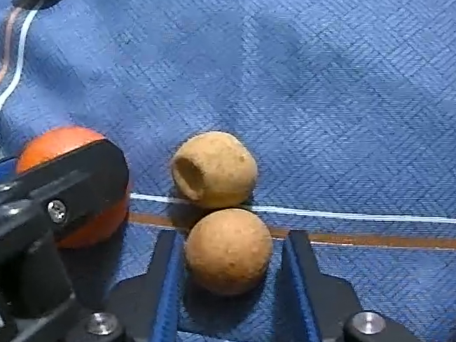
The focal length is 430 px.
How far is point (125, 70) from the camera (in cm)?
16.3
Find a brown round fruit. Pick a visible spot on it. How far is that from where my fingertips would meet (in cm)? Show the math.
Where the fingertips would meet: pixel (231, 251), depth ≈ 12.9 cm
Brown round fruit: pixel (228, 250), depth ≈ 11.9 cm
Forward = object depth - fingertip depth = 11.9 - 12.9 = -1.0 cm
Right of the fingertips ≈ -0.1 cm
Down from the fingertips ≈ -0.3 cm
Straight-line distance = √(forward² + right² + down²) = √((-1.0)² + (-0.1)² + (-0.3)²) = 1.0 cm
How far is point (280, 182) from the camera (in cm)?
14.0
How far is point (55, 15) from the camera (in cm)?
17.8
